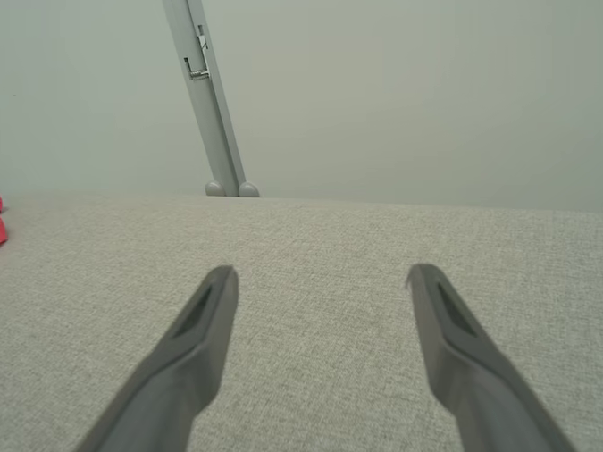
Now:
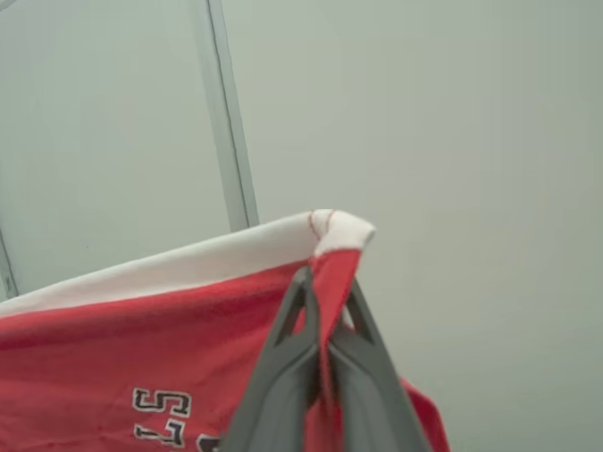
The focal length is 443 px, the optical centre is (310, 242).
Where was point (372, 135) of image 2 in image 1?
out of view
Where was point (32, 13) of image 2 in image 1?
out of view
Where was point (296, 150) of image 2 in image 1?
out of view
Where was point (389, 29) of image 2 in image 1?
out of view
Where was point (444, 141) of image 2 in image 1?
out of view
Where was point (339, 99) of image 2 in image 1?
out of view
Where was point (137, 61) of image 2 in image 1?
out of view
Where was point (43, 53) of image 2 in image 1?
out of view
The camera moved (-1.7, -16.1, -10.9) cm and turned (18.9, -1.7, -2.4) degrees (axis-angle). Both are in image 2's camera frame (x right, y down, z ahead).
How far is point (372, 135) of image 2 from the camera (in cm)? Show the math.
Same point in image 1: out of view, so can't triangulate
Depth ≈ 47.0 cm
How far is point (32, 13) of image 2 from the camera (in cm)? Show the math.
Same point in image 1: out of view, so can't triangulate
Depth ≈ 68.8 cm
